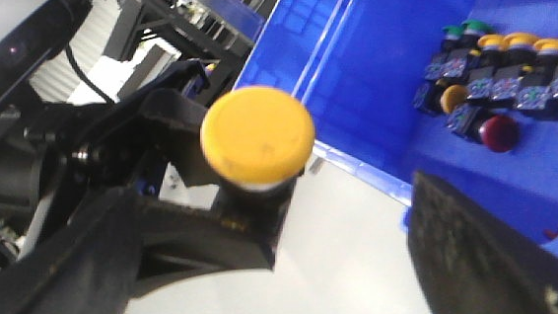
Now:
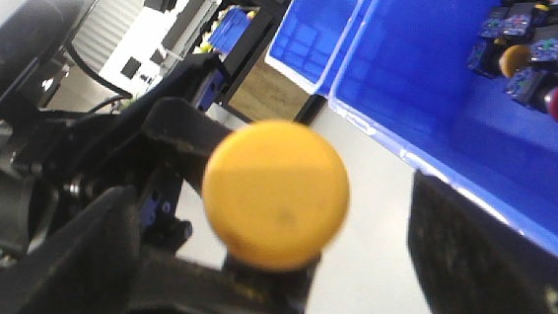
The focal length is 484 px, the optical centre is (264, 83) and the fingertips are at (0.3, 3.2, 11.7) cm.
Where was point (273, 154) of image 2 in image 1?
[256, 105]
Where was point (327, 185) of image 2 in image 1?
[297, 126]
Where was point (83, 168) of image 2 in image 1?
[89, 139]
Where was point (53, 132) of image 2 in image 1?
[62, 111]
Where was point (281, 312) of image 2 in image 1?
[258, 237]
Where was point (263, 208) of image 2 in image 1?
[249, 141]
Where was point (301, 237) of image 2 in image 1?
[279, 160]
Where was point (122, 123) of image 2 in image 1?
[121, 108]
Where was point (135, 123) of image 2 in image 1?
[132, 108]
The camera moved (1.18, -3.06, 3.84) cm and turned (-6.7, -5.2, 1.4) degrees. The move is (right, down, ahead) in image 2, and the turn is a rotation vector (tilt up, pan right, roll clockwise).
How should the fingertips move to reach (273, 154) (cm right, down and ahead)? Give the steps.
Same point in image 1: (256, 105)
Lens distortion: small
With the camera's turn undone = (256, 105) rotated by (6.7, 5.2, -1.4) degrees = (300, 48)
Shift in y = 48 − 154 = -106 px
Pixels from centre = 48 − 83 = -35 px
Depth = (focal length × move down − pixels from centre × move ahead) / shift = (484 × (-3.06) − (-35) × 3.84) / (-106) = (-1481.04 − (-134.4)) / (-106) = -1346.64 / (-106) = 12.7 cm
Right of the camera = (x − centre x) × depth / focal length = (273 − 264) × 12.7 / 484 = 0.2 cm
Down from the camera = (y − centre y) × depth / focal length = (154 − 83) × 12.7 / 484 = 1.9 cm
Offset = (right, down, depth) − fingertips = (0.2, 1.9, 12.7) − (0.3, 3.2, 11.7) = (-0.1, -1.3, 1.0) cm
Between the fingers? maybe
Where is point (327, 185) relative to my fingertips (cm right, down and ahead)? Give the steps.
Same point in image 1: (297, 126)
Lens distortion: small
With the camera's turn undone = (297, 126) rotated by (6.7, 5.2, -1.4) degrees = (342, 68)
Shift in y = 68 − 185 = -117 px
Pixels from centre = 68 − 83 = -15 px
Depth = (focal length × move down − pixels from centre × move ahead) / shift = (484 × (-3.06) − (-15) × 3.84) / (-117) = (-1481.04 − (-57.6)) / (-117) = -1423.44 / (-117) = 12.2 cm
Right of the camera = (x − centre x) × depth / focal length = (327 − 264) × 12.2 / 484 = 1.6 cm
Down from the camera = (y − centre y) × depth / focal length = (185 − 83) × 12.2 / 484 = 2.6 cm
Offset = (right, down, depth) − fingertips = (1.6, 2.6, 12.2) − (0.3, 3.2, 11.7) = (1.3, -0.6, 0.5) cm
Between the fingers? maybe
